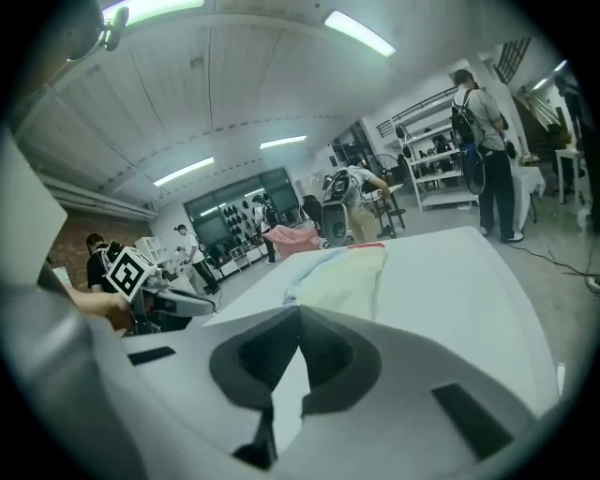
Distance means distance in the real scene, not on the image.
<question>Estimate the distance that separates the spot at (422,197) and the spot at (215,209). Answer in a sentence.</question>
<answer>The direct distance between the spot at (422,197) and the spot at (215,209) works out to 5.40 m.</answer>
<question>Estimate the distance that separates the spot at (245,247) and the spot at (415,170). Answer in a sentence.</question>
<answer>The direct distance between the spot at (245,247) and the spot at (415,170) works out to 4.74 m.</answer>
<question>Estimate the distance that separates the spot at (426,217) and the spot at (291,106). Answer in a sentence.</question>
<answer>The direct distance between the spot at (426,217) and the spot at (291,106) works out to 3.15 m.</answer>
<question>camera to the spot at (291,106) distance pls
Answer in a sentence.</question>
<answer>The distance from the camera to the spot at (291,106) is 2.03 m.</answer>
<question>Find the depth of the spot at (218,305). Answer in a sentence.</question>
<answer>The spot at (218,305) has a depth from the camera of 2.30 m.</answer>
